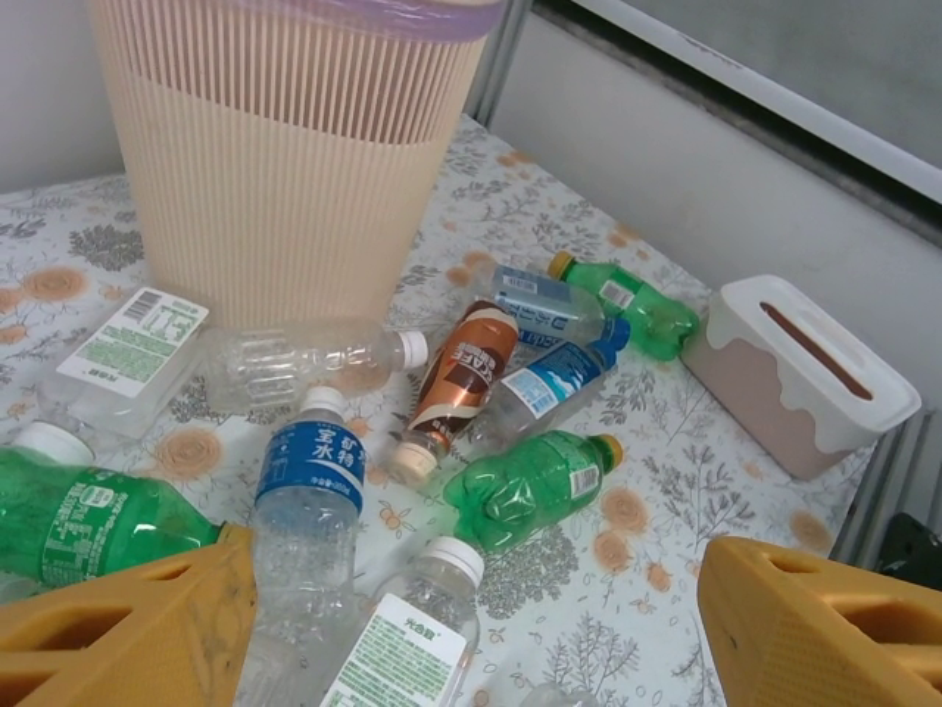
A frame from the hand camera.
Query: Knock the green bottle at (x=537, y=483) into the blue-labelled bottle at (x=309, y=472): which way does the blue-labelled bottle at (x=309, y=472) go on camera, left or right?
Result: left
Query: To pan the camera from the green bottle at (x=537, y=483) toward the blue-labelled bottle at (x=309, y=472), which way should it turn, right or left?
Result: left
